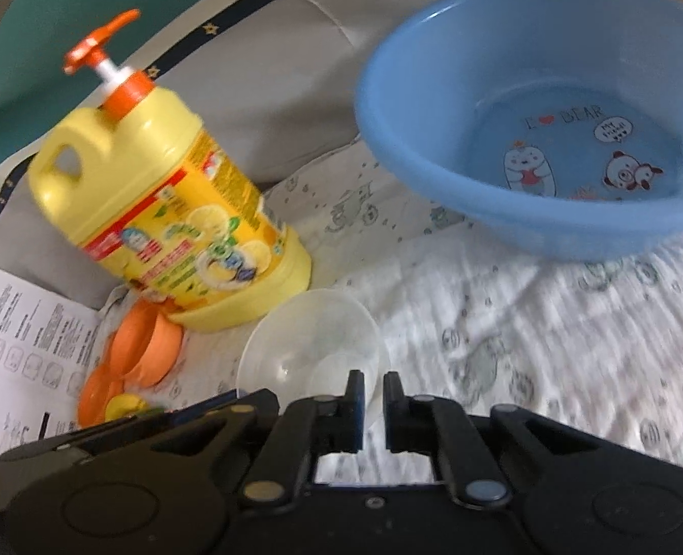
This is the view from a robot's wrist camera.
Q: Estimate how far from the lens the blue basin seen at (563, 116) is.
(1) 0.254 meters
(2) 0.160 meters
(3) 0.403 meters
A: (1)
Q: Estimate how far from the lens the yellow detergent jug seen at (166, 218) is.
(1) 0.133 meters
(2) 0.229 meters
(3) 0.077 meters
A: (2)
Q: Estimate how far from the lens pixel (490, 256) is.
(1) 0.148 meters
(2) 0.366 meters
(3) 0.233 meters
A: (3)
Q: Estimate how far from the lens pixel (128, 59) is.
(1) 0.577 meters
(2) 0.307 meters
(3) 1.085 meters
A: (2)
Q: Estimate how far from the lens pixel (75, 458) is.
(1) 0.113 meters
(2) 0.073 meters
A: (1)
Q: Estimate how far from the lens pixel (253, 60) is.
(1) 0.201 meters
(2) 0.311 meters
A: (2)
